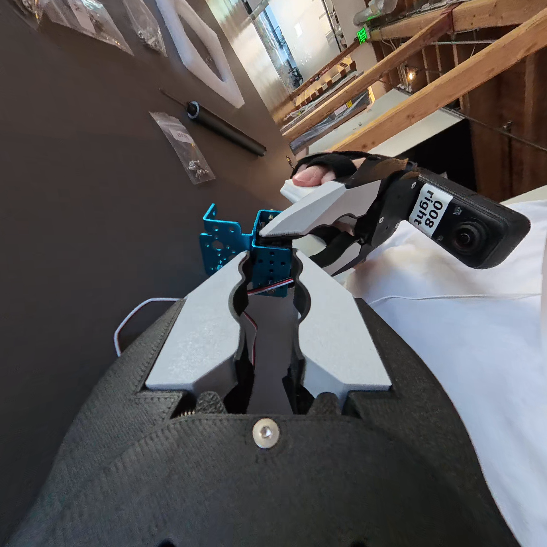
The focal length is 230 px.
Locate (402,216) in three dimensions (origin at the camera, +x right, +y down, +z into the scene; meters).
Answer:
(0.125, -0.055, 0.222)

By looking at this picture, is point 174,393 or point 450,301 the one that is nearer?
point 174,393

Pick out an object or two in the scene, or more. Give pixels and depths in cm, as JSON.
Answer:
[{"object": "bench", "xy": [89, 236], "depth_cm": 11.8}, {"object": "blue bracket assembly", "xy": [271, 265], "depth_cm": 14.6}, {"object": "black rod", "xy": [228, 130], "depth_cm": 27.8}]

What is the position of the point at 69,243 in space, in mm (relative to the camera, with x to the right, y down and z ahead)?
(-98, -15, 110)

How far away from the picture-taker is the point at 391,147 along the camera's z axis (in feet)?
14.52

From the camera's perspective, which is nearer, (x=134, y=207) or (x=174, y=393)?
(x=174, y=393)

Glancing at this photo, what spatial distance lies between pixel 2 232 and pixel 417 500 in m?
0.15

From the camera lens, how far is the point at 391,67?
3.41 m

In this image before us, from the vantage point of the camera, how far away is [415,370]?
6.7 centimetres

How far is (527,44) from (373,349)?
113.48 inches

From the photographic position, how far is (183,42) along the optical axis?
0.861 ft

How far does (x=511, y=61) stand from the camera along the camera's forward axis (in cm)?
169.9

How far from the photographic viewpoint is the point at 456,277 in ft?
0.71

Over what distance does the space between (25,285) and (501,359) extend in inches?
11.23

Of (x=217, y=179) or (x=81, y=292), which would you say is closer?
(x=81, y=292)

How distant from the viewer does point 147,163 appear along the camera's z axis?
16.9cm

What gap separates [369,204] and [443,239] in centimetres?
7.6

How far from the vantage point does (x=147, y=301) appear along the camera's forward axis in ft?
0.43
